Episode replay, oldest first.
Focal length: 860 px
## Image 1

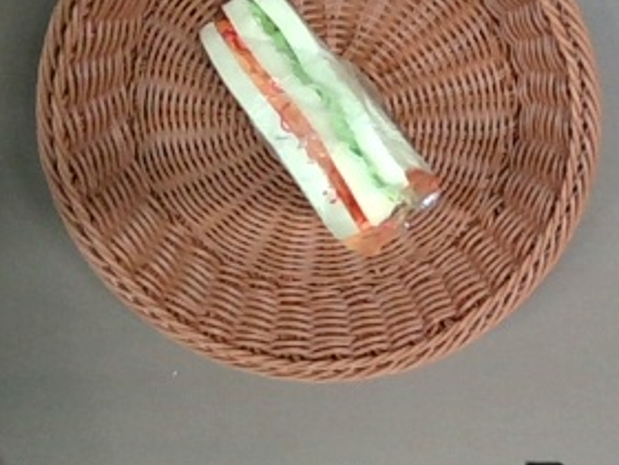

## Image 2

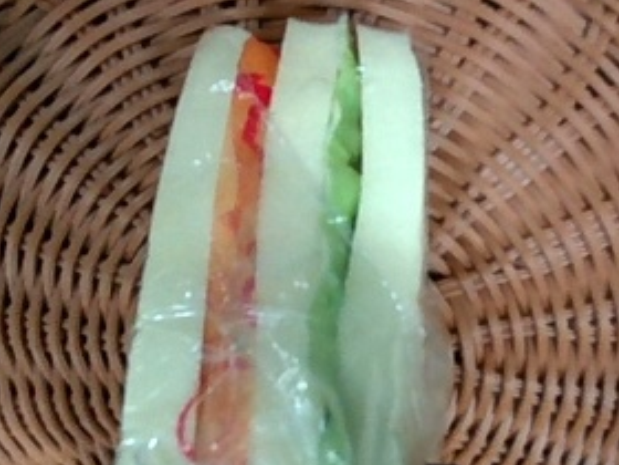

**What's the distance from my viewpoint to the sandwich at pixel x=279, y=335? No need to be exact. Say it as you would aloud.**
fifteen centimetres

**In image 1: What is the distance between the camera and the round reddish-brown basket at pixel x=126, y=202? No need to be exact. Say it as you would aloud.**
fifty centimetres

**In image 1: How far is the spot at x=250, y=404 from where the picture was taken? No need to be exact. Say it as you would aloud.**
fifty-eight centimetres

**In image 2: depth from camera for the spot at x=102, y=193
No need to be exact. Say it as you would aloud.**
twenty-one centimetres

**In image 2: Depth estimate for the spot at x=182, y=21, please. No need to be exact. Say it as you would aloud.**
twenty centimetres

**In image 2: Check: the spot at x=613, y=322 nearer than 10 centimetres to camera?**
no

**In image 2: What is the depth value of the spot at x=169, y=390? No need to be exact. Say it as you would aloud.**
fifteen centimetres

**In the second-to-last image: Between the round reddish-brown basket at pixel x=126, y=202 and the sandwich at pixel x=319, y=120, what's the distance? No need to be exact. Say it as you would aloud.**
fourteen centimetres

